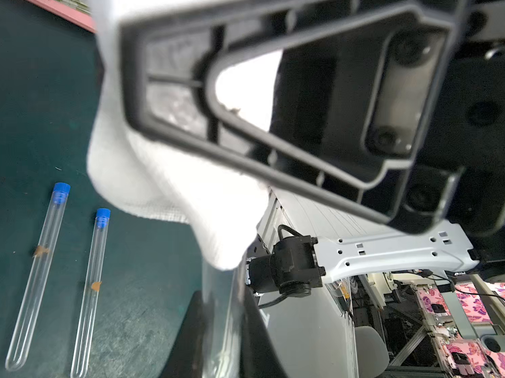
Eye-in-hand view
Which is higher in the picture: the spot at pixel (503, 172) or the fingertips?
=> the spot at pixel (503, 172)
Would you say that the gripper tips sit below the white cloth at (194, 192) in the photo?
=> yes
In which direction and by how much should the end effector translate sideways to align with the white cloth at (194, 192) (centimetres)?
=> 0.6 cm left
